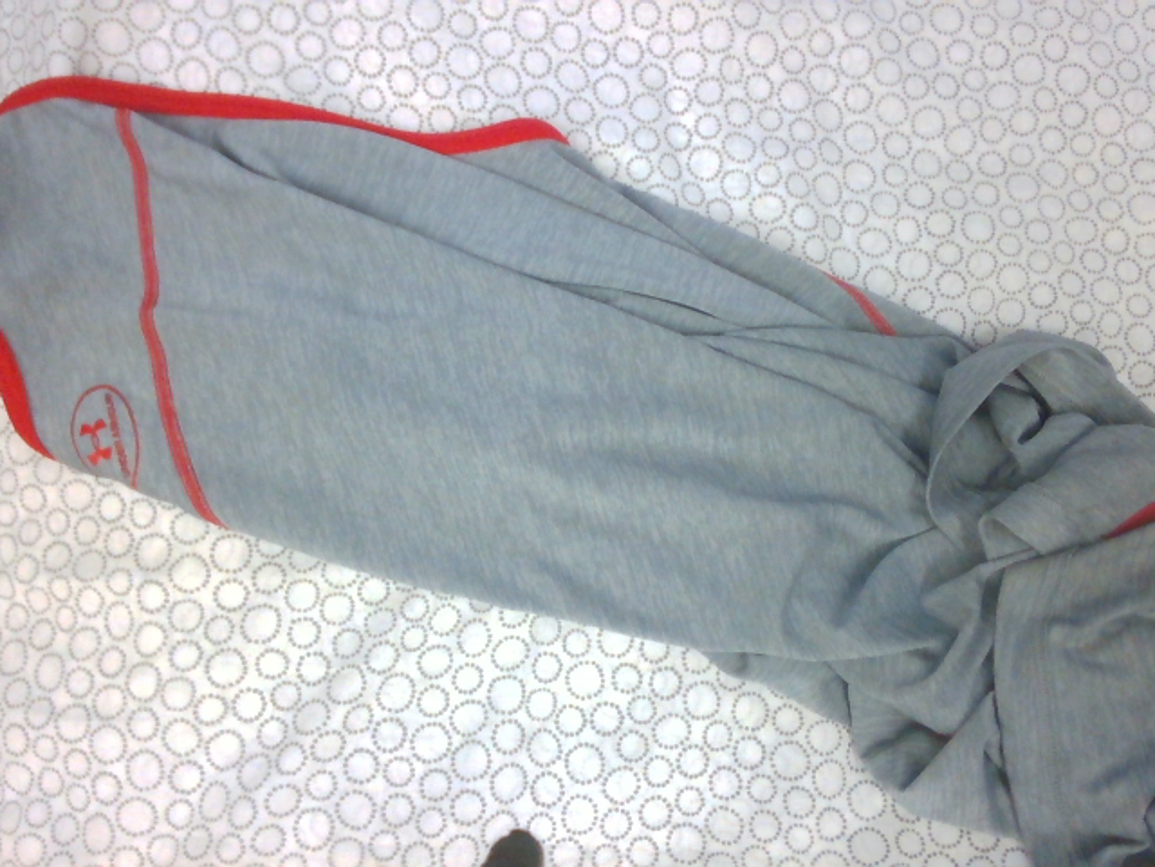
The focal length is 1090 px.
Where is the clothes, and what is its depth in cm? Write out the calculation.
Location: (544, 436)
Edges: (525, 610), (689, 214)
Apparent size = √((689 - 525)² + (610 - 214)²) = 429 px
True size ≈ 19.9 cm
Distance = focal length · true size / apparent size = 1090 · 19.9 / 429 = 50.6 cm
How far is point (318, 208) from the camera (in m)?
0.500
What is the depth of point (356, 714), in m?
0.509
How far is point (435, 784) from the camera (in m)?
0.508
